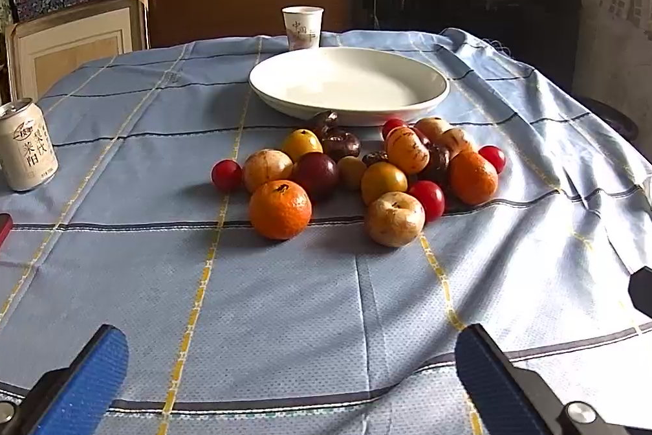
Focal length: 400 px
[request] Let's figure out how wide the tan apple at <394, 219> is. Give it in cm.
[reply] 4.4
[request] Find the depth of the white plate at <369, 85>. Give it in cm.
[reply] 53.2
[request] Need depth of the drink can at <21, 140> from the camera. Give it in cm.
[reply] 33.6
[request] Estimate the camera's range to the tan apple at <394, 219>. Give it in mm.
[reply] 269
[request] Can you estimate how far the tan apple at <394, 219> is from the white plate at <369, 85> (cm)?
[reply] 32.6
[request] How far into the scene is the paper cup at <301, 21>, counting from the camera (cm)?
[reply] 62.9
